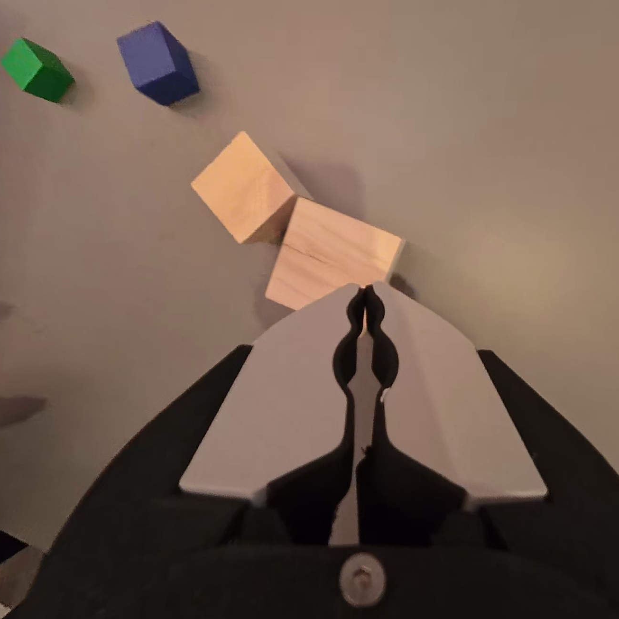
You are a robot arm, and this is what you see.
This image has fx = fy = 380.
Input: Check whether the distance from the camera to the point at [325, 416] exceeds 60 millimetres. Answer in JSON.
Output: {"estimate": true}
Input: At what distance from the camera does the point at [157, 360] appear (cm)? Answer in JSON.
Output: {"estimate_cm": 27.6}
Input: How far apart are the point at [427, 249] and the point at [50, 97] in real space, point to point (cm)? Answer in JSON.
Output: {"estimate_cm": 24.2}
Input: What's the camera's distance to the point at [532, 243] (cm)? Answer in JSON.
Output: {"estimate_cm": 19.3}
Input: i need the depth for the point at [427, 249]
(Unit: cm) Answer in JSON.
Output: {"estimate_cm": 21.1}
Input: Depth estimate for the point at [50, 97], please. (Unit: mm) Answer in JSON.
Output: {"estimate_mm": 256}
